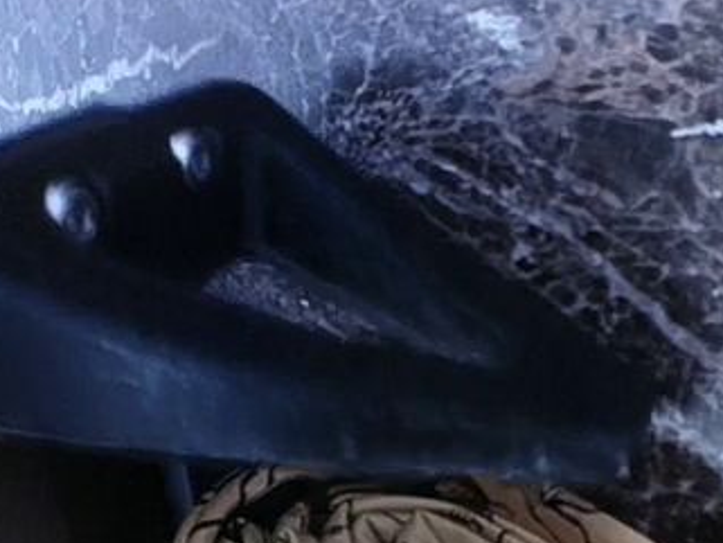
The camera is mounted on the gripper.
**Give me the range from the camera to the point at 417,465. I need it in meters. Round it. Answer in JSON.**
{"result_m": 0.07}

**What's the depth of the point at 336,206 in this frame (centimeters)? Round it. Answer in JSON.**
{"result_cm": 9}

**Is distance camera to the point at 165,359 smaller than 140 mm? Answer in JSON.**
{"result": true}

